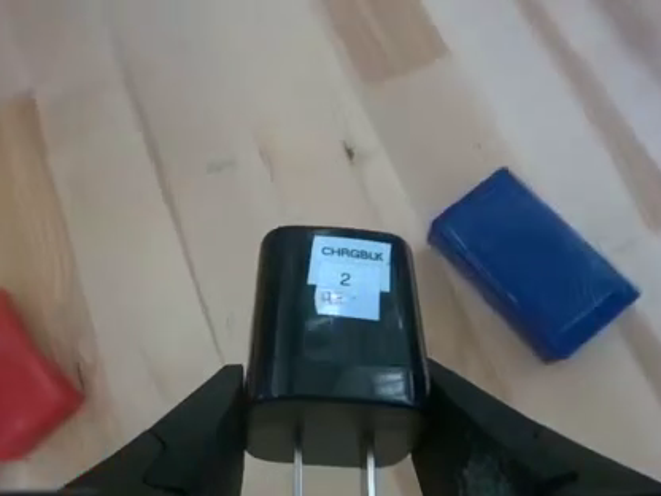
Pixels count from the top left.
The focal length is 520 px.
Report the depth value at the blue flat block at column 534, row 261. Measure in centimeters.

17.0 centimeters

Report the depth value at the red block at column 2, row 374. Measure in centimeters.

18.7 centimeters

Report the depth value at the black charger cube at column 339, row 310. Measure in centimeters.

9.2 centimeters

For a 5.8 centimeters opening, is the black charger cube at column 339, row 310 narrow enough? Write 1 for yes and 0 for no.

1

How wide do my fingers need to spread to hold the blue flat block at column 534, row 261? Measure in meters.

0.037 meters

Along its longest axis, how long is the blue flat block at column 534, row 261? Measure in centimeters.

6.1 centimeters

